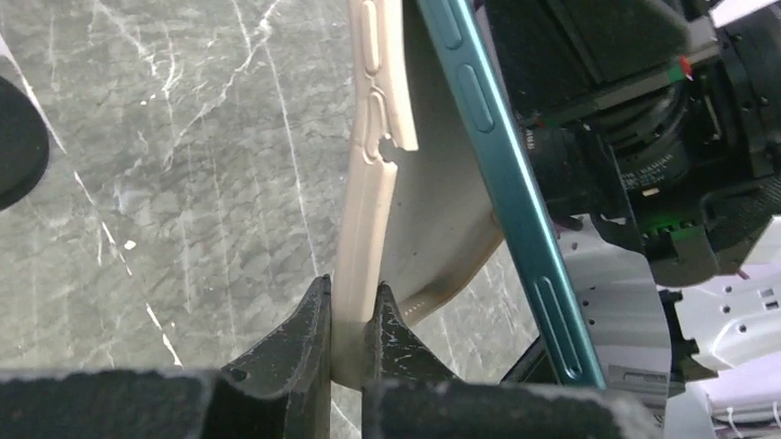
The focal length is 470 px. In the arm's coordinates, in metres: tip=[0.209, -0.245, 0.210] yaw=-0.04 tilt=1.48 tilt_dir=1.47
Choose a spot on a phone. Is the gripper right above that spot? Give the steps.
Phone: at (443, 2)
Going straight down, the gripper lands at: (355, 291)
Error right in the image ≈ -0.026 m (measured parallel to the ground, though from here the point appears right of the landing spot)
Error up in the image ≈ 0.033 m
Image right, in the arm's axes = (cos(yaw), sin(yaw)) = (cos(-0.04), sin(-0.04)) = (0.999, -0.040)
Image up, in the arm's axes = (-sin(yaw), cos(yaw)) = (0.040, 0.999)
Move = error right × image right + error up × image up = -0.026 × (0.999, -0.040) + 0.033 × (0.040, 0.999) = (-0.025, 0.034) m
Target = tip + move = (0.209, -0.245) + (-0.025, 0.034) = (0.184, -0.211) m
Distance to move = √((-0.025)² + 0.034²) = 0.042 m
Lined up (within 0.02 m)? 0.042 ≥ 0.02, so no
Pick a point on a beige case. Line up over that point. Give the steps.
Beige case: at (421, 236)
Going straight down, the gripper lands at: (355, 291)
Error right in the image ≈ 0.014 m
Error up in the image ≈ 0.018 m
Image right, in the arm's axes = (cos(yaw), sin(yaw)) = (cos(-0.04), sin(-0.04)) = (0.999, -0.040)
Image up, in the arm's axes = (-sin(yaw), cos(yaw)) = (0.040, 0.999)
Move = error right × image right + error up × image up = 0.014 × (0.999, -0.040) + 0.018 × (0.040, 0.999) = (0.015, 0.017) m
Target = tip + move = (0.209, -0.245) + (0.015, 0.017) = (0.224, -0.228) m
Distance to move = √(0.015² + 0.017²) = 0.023 m
Lined up already (within 0.02 m)? 0.023 ≥ 0.02, so no
